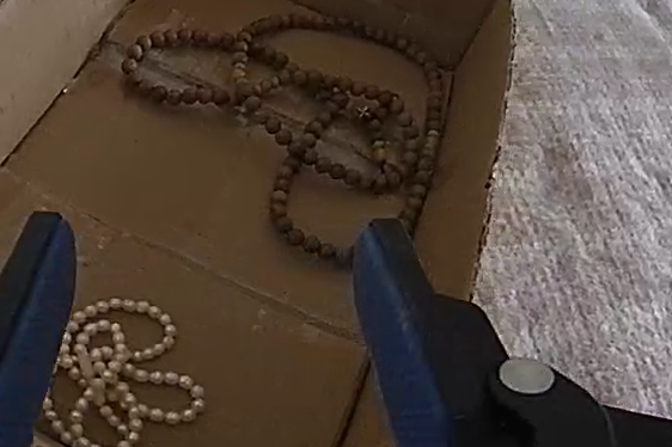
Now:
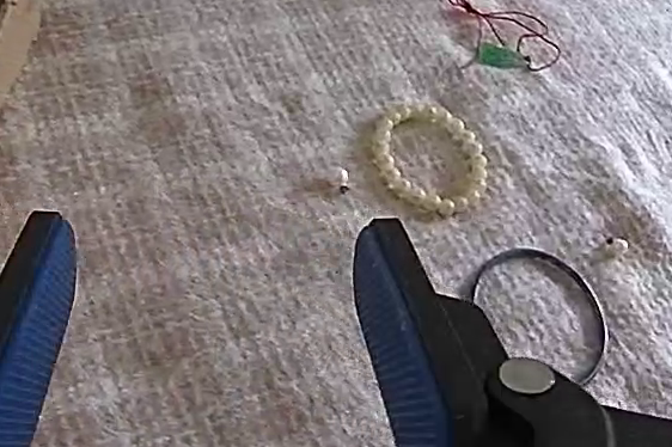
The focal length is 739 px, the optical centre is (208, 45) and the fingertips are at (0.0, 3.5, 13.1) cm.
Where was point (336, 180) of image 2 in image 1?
out of view
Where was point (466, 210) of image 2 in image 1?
out of view
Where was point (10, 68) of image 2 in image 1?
[493, 121]
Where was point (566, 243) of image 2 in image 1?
out of view
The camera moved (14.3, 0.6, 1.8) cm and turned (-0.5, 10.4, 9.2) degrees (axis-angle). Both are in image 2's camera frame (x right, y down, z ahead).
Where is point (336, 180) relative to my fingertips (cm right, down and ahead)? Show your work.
In image 1: out of view, so can't triangulate
Depth by eye: about 31.2 cm
Right of the camera = (x - centre x) * depth / focal length = (336 - 208) * 31.2 / 739 = 5.4 cm
Down from the camera = (y - centre y) * depth / focal length = (180 - 45) * 31.2 / 739 = 5.7 cm
Offset = (right, down, depth) - fingertips = (5.4, 5.7, 31.2) - (0.0, 3.5, 13.1) = (5.4, 2.2, 18.1) cm
Between the fingers? no
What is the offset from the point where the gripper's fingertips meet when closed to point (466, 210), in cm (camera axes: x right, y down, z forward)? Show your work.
In image 1: out of view, so can't triangulate
Depth by eye: about 31.5 cm
Right of the camera: about 11.7 cm
Down from the camera: about 7.5 cm
Offset = (right, down, depth) - fingertips = (11.7, 7.5, 31.5) - (0.0, 3.5, 13.1) = (11.7, 4.0, 18.4) cm
Between the fingers? no
